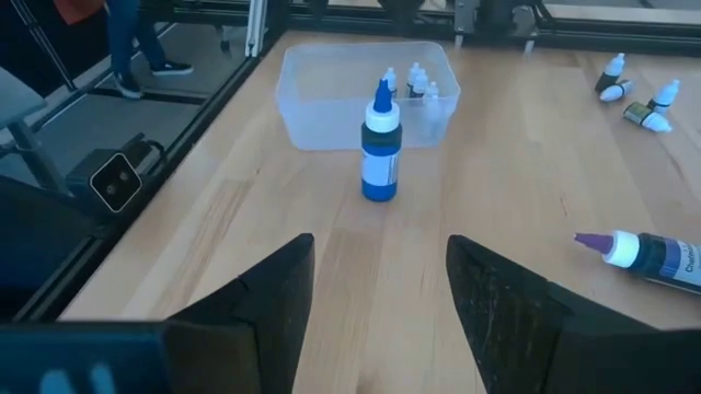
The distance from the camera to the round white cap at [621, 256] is two hundred sixty-seven millimetres.
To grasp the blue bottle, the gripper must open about thirty-three millimetres.
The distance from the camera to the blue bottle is two hundred eighty-three millimetres.
